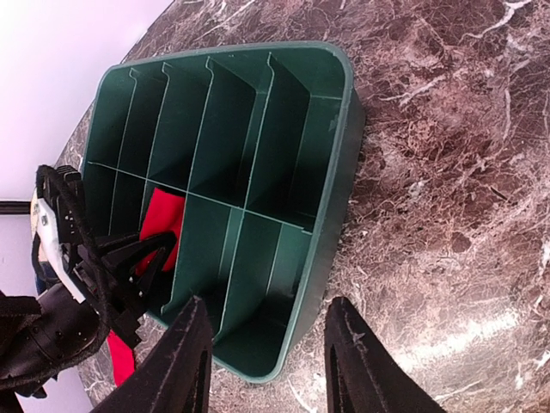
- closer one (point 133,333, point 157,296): point 133,333
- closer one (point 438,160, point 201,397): point 201,397
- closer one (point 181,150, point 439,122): point 439,122
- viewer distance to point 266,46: 180 mm
